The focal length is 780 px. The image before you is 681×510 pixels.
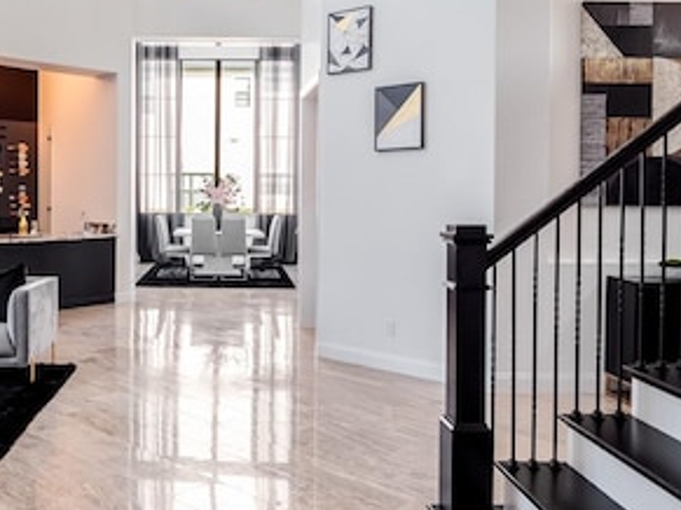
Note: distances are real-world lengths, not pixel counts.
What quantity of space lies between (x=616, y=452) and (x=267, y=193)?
11.0 meters

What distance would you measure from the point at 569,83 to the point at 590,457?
3.33m

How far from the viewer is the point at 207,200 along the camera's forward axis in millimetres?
12964

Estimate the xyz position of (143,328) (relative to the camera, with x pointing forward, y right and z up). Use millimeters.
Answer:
(7358, -1900, -705)

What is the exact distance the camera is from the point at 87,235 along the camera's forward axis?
844 cm

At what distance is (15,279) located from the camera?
5.39 metres

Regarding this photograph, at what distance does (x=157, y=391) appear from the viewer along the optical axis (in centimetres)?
520

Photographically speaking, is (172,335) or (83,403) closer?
(83,403)

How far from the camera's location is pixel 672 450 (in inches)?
112

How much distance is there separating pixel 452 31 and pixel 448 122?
25.3 inches

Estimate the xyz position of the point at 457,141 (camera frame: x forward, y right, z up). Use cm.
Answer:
(562, 79, 80)

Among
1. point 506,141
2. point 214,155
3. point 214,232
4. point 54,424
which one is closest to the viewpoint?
point 54,424

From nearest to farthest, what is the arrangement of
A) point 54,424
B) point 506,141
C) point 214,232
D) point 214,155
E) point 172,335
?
point 54,424 < point 506,141 < point 172,335 < point 214,232 < point 214,155

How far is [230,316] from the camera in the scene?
27.1 ft

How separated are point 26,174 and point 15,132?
54 cm

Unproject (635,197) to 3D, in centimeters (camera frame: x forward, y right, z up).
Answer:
(583, 200, 42)

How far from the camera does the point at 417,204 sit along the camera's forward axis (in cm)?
584

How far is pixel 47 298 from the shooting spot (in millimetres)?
5491

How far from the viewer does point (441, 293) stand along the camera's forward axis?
5.75m

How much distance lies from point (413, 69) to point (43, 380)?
3477mm

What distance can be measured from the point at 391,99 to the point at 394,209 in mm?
821

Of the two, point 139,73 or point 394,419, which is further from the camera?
point 139,73
